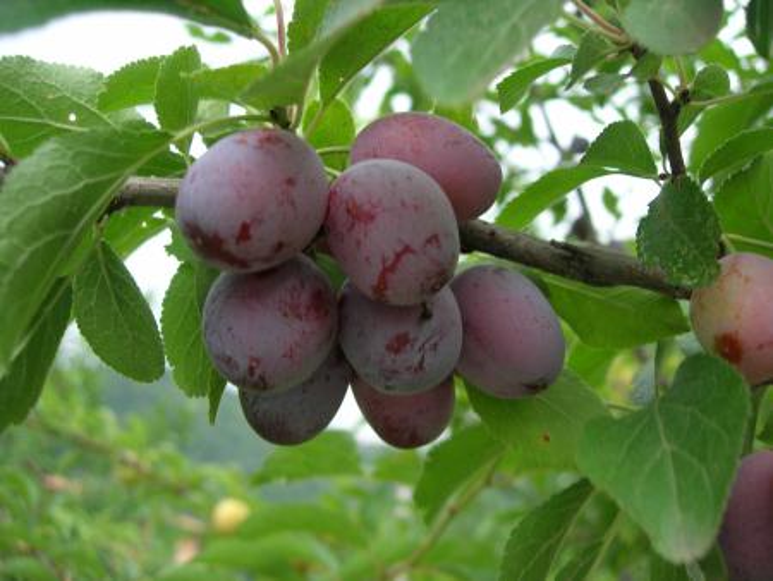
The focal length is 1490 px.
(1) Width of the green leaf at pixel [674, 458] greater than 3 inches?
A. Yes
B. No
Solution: B
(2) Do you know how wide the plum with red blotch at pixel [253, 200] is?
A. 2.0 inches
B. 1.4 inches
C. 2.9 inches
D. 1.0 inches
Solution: B
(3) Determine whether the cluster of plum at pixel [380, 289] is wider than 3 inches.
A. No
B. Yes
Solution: B
